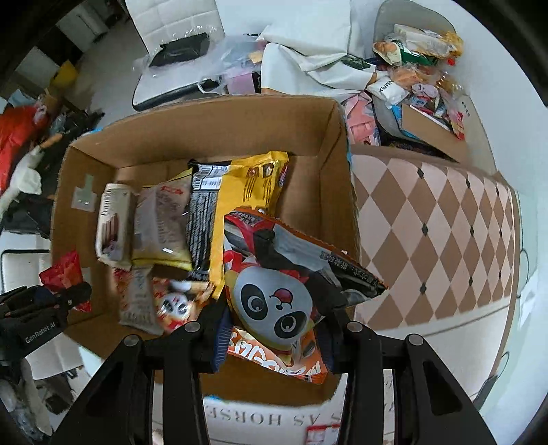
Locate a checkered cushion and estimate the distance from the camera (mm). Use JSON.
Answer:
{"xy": [438, 233], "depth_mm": 244}

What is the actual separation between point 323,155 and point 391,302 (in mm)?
209

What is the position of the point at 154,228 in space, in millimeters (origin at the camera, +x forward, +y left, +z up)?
(208, 129, 5)

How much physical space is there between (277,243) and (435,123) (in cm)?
84.3

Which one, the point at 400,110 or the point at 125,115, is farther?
the point at 125,115

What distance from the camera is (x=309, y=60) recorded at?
1.766ft

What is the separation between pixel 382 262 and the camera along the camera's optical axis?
24.7 cm

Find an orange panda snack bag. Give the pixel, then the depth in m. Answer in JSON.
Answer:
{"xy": [284, 294], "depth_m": 0.080}

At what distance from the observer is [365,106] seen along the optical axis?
63.7 cm

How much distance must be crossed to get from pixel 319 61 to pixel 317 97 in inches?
24.89

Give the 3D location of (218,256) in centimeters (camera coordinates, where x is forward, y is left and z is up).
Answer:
(21.2, 5.5, -2.4)

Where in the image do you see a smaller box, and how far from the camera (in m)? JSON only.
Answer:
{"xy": [435, 130], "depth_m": 0.520}

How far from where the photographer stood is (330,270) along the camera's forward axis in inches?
3.00

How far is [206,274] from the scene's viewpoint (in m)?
0.216

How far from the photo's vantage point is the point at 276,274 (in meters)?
0.080

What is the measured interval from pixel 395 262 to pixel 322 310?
8.75 inches

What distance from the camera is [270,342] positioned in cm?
8.9

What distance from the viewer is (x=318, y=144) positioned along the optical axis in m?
0.218

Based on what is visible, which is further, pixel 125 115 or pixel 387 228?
pixel 125 115

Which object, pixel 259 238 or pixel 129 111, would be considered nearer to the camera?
pixel 259 238
